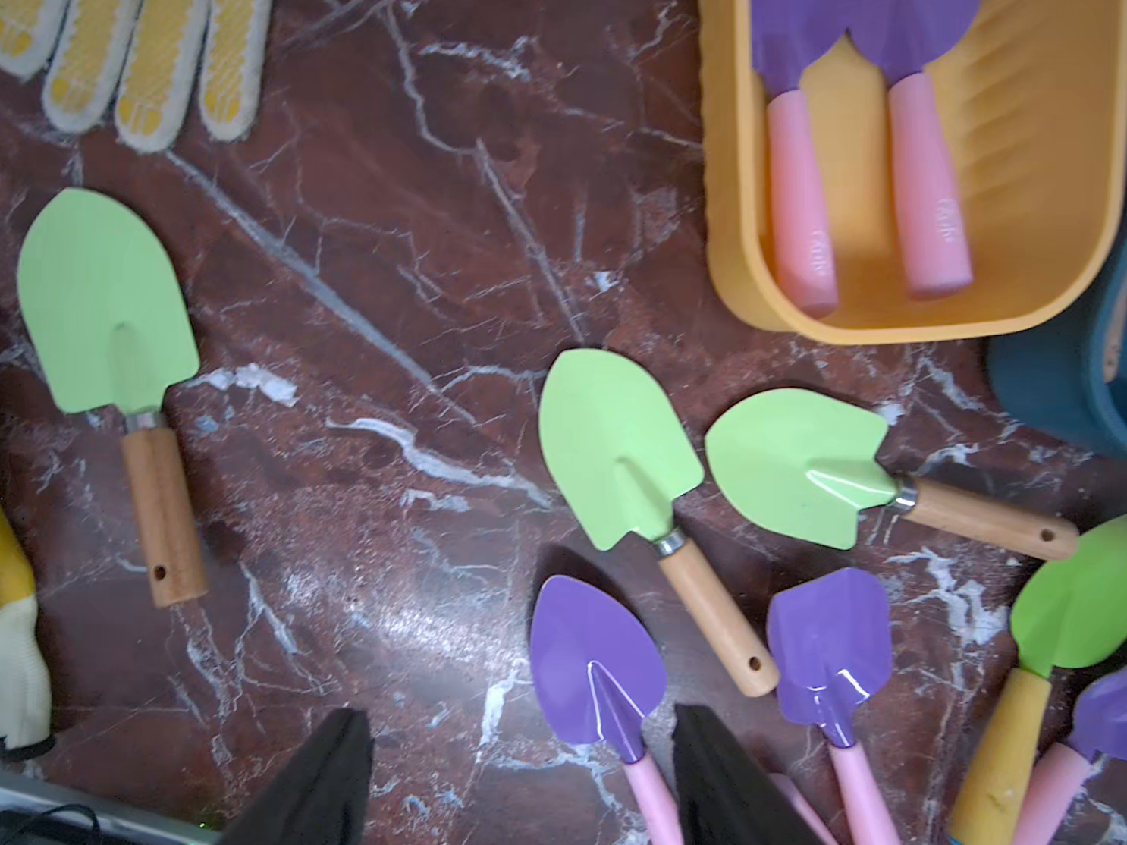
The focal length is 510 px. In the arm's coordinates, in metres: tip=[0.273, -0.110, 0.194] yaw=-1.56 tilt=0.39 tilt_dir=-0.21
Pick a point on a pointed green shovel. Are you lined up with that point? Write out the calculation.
Pointed green shovel: at (99, 293)
Going straight down, the gripper lands at: (489, 511)
Error right in the image ≈ -0.190 m
Error up in the image ≈ 0.108 m
Image right, in the arm's axes = (cos(yaw), sin(yaw)) = (cos(-1.56), sin(-1.56)) = (0.011, -1.000)
Image up, in the arm's axes = (-sin(yaw), cos(yaw)) = (1.000, 0.011)
Move = error right · image right + error up · image up = -0.190 · (0.011, -1.000) + 0.108 · (1.000, 0.011) = (0.106, 0.191) m
Goal = tip + move = (0.273, -0.110) + (0.106, 0.191) = (0.379, 0.081) m
Length of the move = √(0.106² + 0.191²) = 0.218 m
Lined up (within 0.02 m)? 0.218 ≥ 0.02, so no
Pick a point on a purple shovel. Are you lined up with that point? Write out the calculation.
Purple shovel: at (827, 616)
Going straight down, the gripper lands at: (489, 511)
Error right in the image ≈ 0.181 m
Error up in the image ≈ -0.054 m
Image right, in the arm's axes = (cos(yaw), sin(yaw)) = (cos(-1.56), sin(-1.56)) = (0.011, -1.000)
Image up, in the arm's axes = (-sin(yaw), cos(yaw)) = (1.000, 0.011)
Move = error right · image right + error up · image up = 0.181 · (0.011, -1.000) + (-0.054) · (1.000, 0.011) = (-0.052, -0.182) m
Goal = tip + move = (0.273, -0.110) + (-0.052, -0.182) = (0.221, -0.292) m
Length of the move = √((-0.052)² + (-0.182)²) = 0.189 m
Lined up (within 0.02 m)? 0.189 ≥ 0.02, so no
